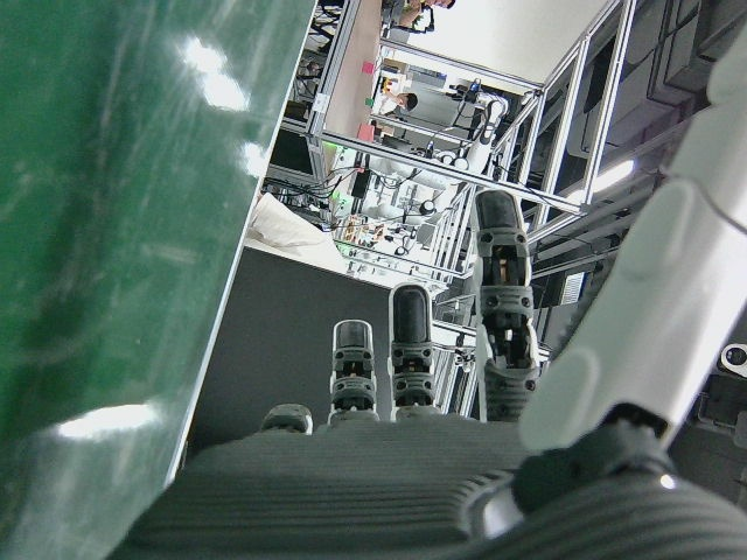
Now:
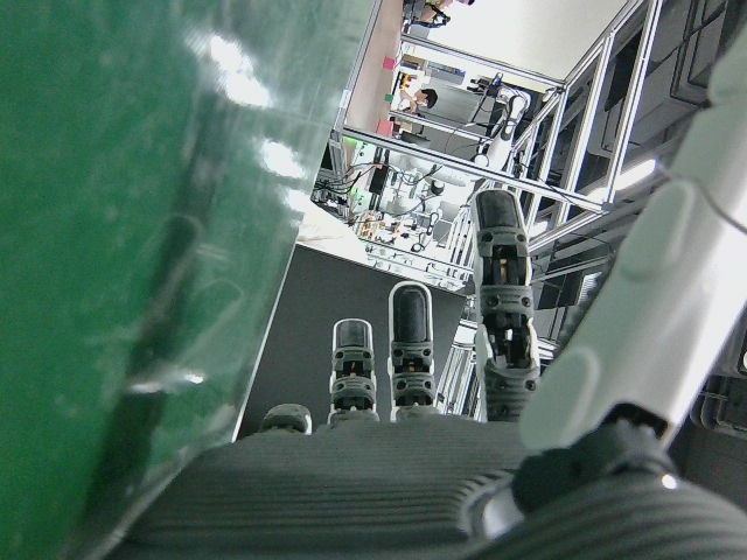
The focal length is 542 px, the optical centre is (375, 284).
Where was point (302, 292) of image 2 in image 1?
[271, 300]
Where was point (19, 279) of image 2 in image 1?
out of view
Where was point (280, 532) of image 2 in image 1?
on the gripper
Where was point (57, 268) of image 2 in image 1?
out of view
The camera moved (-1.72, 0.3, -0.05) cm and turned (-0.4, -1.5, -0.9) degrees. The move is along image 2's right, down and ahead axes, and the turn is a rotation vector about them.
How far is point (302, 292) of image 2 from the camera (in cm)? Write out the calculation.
In image 1: (271, 300)
Lens distortion: small
Without the rotation = (271, 300) rotated by (0.4, 1.5, 0.9) degrees = (285, 295)
Disparity in x = 285 - 302 = -17 px
Pixels from centre = 285 - 375 = -90 px
Depth = (focal length * move right - pixels from centre * move ahead) / disparity = (542 * (-1.72) - (-90) * (-0.05)) / (-17) = (-932.24 - 4.5) / (-17) = -936.74 / (-17) = 55.1 cm
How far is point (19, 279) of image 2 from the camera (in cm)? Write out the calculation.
In image 1: out of view, so can't triangulate
Depth by eye ~ 4.8 cm
